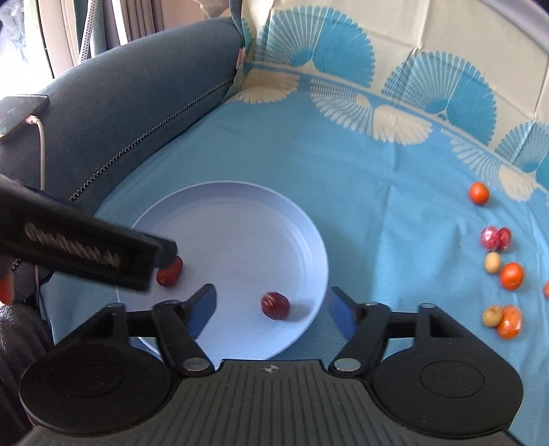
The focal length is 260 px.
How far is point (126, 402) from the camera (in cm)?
3.9
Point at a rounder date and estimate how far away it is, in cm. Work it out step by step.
Location: (275, 305)
Opposite edges: (260, 306), (290, 306)
Span in the image = 290 - 260 = 30 px
Real span ≈ 2.4 cm
Distance from the camera = focal length · real span / span in the image = 260 · 2.4 / 30 = 20.8 cm
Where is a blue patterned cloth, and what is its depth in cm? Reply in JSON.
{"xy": [377, 191], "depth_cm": 32.4}
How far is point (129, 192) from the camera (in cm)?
28.2
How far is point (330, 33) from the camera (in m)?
0.40
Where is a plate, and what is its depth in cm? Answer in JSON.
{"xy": [240, 205], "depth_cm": 27.9}
